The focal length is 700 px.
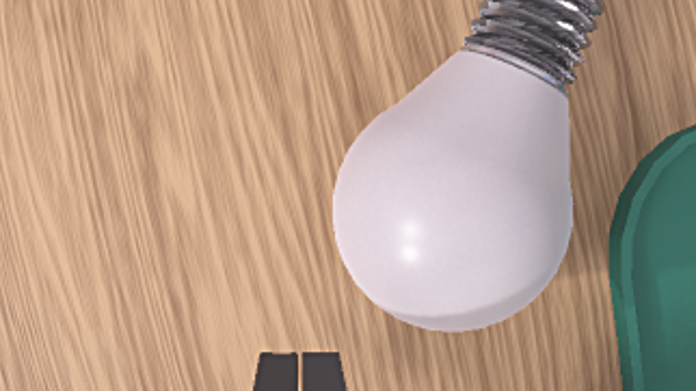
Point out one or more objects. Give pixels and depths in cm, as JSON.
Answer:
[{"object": "bulb", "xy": [476, 158], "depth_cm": 12.3}]

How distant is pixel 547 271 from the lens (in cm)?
13.1

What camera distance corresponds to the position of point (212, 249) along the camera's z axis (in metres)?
0.17

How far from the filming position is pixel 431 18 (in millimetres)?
169

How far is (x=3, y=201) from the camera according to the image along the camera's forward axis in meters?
0.18

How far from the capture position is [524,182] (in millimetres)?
124

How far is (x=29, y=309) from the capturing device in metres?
0.18
